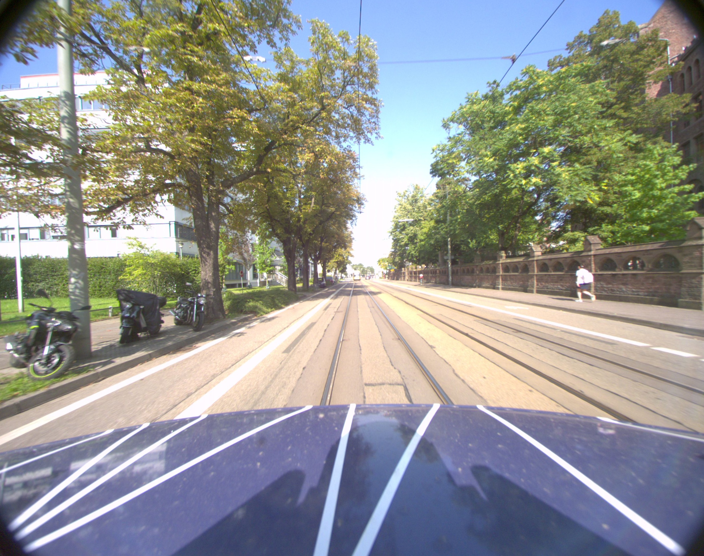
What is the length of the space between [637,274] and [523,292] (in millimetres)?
6388

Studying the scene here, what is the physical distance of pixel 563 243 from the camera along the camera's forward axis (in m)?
19.0

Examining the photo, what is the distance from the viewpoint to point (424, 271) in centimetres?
3878

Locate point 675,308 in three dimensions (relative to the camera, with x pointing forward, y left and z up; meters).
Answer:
(8.19, -10.67, -0.91)

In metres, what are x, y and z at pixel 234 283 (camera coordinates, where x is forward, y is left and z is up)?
(40.38, 19.43, -0.50)

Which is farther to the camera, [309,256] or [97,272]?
[309,256]

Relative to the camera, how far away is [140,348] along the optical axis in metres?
6.17

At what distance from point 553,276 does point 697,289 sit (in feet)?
18.5

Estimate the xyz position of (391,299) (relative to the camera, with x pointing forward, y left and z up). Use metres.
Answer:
(16.30, -2.54, -1.23)

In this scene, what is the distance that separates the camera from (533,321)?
8.10 m

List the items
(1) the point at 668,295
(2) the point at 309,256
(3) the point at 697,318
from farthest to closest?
(2) the point at 309,256 → (1) the point at 668,295 → (3) the point at 697,318

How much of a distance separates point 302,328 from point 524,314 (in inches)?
331

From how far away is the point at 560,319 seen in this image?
8.48 meters

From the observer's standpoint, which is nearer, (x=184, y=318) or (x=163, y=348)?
(x=163, y=348)

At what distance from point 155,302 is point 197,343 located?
163cm

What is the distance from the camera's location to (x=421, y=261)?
159 ft

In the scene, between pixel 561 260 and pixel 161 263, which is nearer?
pixel 561 260

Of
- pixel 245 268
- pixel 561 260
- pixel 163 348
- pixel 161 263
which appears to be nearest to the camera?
pixel 163 348

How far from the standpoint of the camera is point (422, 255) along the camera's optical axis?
4680 centimetres

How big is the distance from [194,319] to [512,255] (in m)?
35.8

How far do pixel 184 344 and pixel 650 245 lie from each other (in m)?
17.7

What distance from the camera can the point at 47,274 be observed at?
17764 mm

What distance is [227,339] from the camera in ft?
23.5
